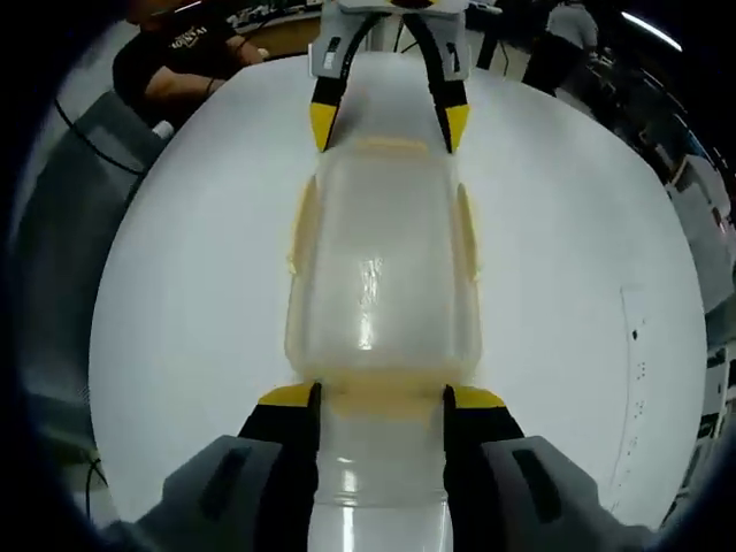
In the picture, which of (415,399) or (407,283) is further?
(407,283)

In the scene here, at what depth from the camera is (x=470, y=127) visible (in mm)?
216

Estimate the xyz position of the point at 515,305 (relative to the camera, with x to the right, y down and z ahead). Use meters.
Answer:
(0.094, 0.017, 0.145)

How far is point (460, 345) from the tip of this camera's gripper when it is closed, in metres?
0.041

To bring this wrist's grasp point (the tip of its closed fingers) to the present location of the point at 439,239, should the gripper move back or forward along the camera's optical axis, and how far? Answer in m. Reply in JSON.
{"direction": "forward", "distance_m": 0.031}

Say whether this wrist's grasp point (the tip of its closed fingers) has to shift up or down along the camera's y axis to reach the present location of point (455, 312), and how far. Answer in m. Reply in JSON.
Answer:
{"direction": "up", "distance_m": 0.036}

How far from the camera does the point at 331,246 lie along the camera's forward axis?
0.153 metres

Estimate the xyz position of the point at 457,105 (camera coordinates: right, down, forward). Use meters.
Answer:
(0.065, -0.141, 0.152)

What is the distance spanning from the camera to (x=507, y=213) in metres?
0.173

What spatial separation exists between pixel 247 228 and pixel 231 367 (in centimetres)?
10.0

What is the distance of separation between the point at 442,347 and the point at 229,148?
270 mm

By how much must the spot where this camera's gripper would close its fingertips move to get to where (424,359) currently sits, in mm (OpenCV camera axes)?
(15, -11, 0)

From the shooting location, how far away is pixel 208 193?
0.174 metres

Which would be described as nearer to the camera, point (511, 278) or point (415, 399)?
point (415, 399)

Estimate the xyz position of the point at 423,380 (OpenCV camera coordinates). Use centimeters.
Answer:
(2.6, 5.5, 12.4)

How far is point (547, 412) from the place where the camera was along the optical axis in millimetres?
119

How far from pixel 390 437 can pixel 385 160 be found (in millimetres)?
200

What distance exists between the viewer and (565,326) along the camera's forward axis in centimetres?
14.1

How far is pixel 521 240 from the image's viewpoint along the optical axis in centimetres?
16.4

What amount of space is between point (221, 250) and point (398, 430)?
0.557ft

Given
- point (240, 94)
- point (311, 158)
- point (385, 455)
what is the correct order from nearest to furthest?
point (385, 455), point (311, 158), point (240, 94)

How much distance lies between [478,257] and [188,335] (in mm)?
212

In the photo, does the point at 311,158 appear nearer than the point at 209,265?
No

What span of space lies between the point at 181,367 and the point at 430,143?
10.98 inches

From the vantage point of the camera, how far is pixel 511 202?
0.177m

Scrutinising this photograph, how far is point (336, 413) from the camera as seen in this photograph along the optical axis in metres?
0.116

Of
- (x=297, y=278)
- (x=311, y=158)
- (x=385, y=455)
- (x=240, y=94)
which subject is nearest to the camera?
(x=385, y=455)
